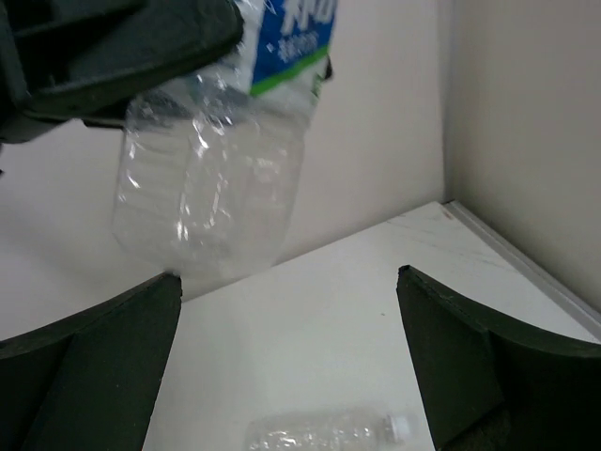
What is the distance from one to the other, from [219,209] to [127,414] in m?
0.08

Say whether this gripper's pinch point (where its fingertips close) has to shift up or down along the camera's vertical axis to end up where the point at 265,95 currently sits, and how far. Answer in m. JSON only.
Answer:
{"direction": "up", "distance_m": 0.065}

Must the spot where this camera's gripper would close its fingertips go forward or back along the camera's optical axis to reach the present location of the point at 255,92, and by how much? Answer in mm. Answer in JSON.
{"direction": "back", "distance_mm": 24}

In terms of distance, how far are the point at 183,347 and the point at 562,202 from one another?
0.69 meters

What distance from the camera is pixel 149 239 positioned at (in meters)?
0.15

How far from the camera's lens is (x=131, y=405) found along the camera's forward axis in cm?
10.5

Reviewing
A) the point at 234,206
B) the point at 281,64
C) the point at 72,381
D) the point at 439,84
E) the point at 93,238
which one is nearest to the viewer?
the point at 72,381

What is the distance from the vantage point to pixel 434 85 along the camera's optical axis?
709mm

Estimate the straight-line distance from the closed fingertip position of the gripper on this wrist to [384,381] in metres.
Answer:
0.47

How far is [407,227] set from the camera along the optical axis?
30.93 inches

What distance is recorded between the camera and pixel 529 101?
0.58m

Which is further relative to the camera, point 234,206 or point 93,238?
point 93,238

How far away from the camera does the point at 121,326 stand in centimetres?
10.0

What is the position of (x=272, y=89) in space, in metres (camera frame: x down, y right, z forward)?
(-0.048, -0.010, 0.128)

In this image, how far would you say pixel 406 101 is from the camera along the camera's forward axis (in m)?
0.71

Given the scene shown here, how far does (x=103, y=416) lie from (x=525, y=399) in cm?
9.3

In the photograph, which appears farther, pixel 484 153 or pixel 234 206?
pixel 484 153

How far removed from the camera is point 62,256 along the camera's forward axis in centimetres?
64.7

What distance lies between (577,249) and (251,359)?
1.844 ft

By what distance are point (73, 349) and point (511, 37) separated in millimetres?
702

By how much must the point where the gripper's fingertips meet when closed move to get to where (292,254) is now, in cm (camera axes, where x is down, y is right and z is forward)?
(3.7, -1.6, 66.0)

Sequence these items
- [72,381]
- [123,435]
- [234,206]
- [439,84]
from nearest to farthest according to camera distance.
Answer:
[72,381]
[123,435]
[234,206]
[439,84]

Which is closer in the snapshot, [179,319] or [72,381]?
[72,381]

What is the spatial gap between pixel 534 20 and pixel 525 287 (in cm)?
41.2

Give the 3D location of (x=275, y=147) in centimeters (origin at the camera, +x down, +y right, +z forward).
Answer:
(-3.2, -1.1, 14.7)

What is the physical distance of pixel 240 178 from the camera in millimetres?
146

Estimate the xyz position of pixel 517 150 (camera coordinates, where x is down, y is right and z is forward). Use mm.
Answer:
(-135, 375, 641)
